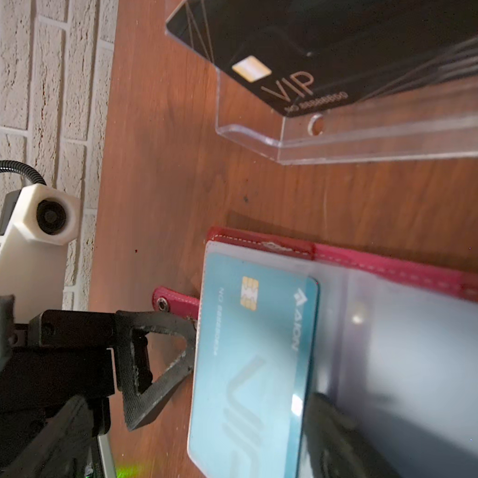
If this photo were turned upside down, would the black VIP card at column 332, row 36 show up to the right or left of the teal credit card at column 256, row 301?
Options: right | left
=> left
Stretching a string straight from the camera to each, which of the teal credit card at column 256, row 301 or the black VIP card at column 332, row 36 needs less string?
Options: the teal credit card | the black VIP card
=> the black VIP card
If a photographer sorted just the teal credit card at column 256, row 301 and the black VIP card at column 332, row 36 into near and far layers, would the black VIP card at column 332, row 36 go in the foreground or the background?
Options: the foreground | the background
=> the foreground
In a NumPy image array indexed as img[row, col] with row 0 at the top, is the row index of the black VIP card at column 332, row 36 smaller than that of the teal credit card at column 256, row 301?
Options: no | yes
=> yes
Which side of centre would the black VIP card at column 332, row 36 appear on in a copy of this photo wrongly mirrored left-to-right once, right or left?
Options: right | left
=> left
